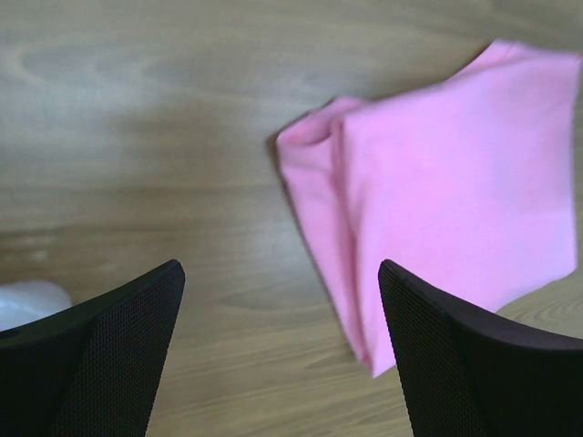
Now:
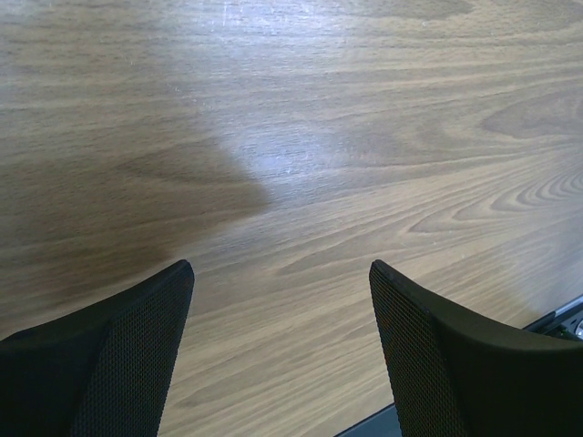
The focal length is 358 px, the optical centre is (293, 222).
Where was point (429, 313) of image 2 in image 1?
on the gripper
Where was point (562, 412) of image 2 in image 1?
on the gripper
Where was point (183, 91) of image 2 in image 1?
[256, 262]
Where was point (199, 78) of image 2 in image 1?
[265, 255]
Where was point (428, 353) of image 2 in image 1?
on the gripper
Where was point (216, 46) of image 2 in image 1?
[276, 239]
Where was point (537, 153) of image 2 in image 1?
hidden
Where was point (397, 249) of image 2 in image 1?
hidden
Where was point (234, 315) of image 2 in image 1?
[275, 394]
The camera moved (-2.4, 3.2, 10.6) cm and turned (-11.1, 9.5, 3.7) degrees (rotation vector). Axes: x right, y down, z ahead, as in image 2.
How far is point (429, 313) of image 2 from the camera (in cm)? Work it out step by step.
Match in image 1: it moves with the camera, so can't triangulate
Depth ≈ 8.7 cm
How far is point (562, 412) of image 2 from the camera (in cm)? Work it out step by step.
Match in image 1: it moves with the camera, so can't triangulate
Depth ≈ 4.7 cm
